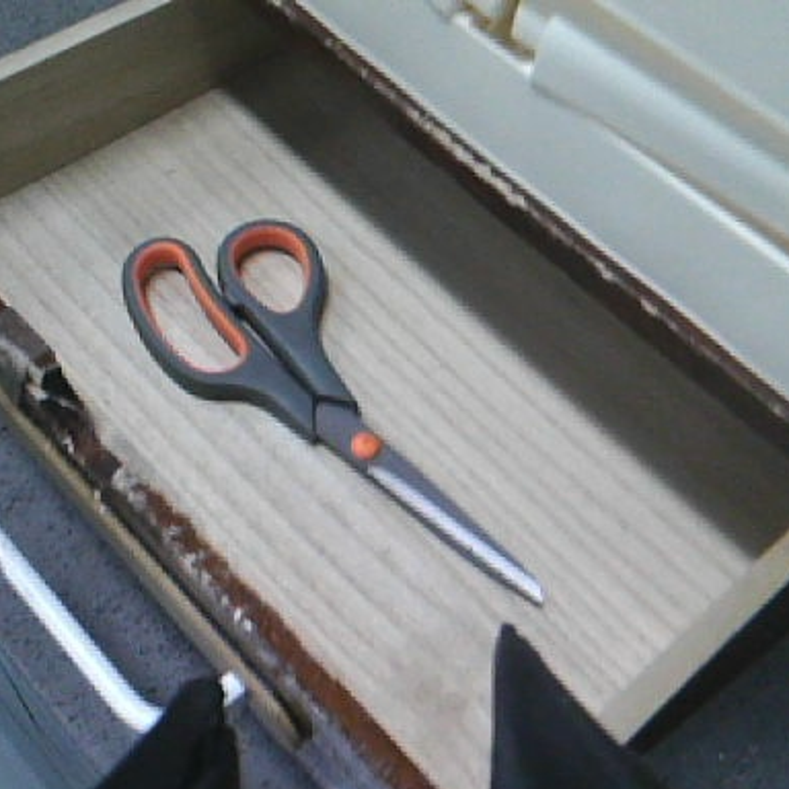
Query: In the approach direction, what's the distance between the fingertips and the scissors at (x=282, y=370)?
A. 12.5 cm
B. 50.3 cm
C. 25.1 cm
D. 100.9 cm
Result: C
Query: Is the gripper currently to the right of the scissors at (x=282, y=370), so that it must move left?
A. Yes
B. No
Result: A
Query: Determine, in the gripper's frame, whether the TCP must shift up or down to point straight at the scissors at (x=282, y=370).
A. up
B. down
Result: B
